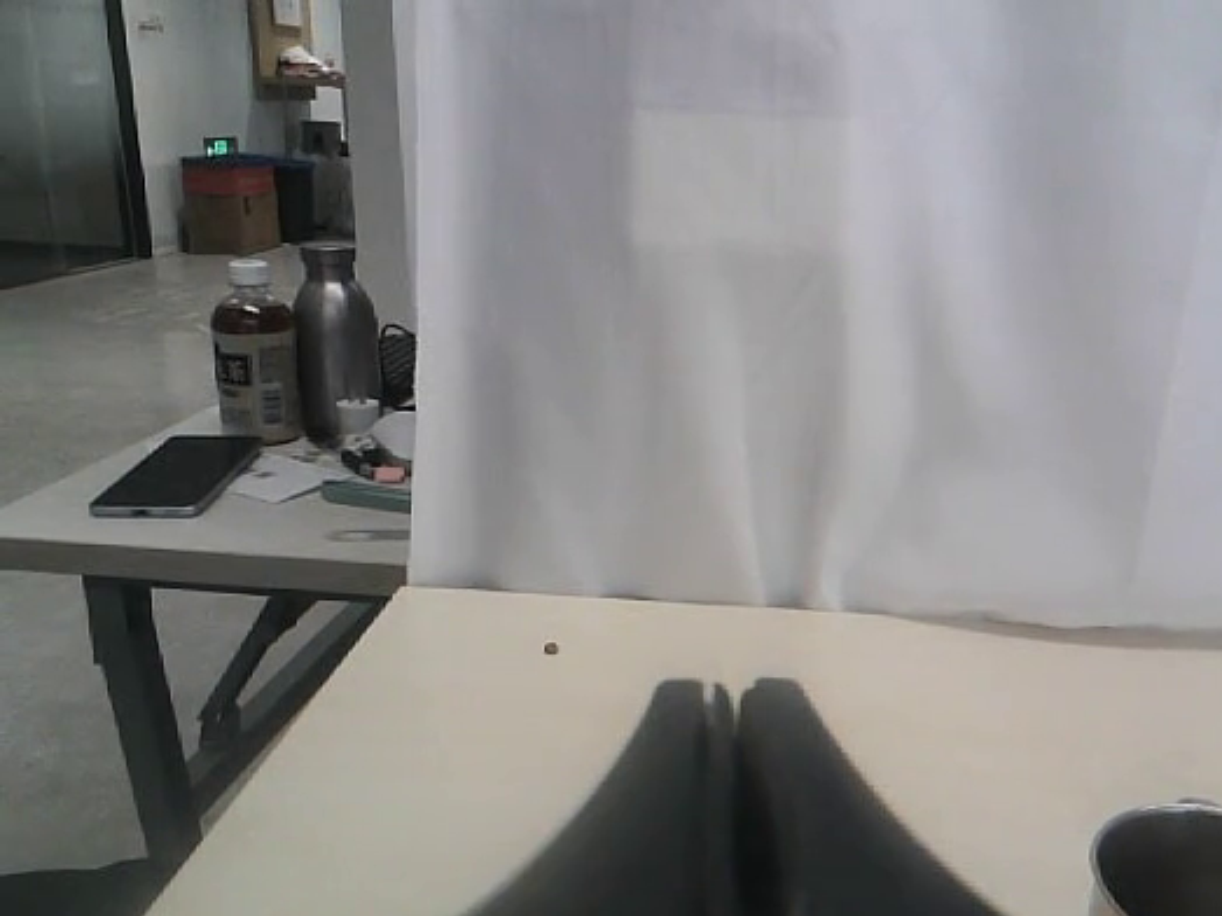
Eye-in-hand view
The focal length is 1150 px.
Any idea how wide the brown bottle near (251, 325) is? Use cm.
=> Close to 6.3 centimetres.
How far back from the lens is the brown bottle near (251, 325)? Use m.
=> About 0.987 metres.
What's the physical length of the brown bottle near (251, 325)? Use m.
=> Approximately 0.159 metres.
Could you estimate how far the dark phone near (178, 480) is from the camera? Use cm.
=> Around 89.5 centimetres.
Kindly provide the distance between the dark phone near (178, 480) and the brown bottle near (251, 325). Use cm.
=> Estimated: 16.3 centimetres.
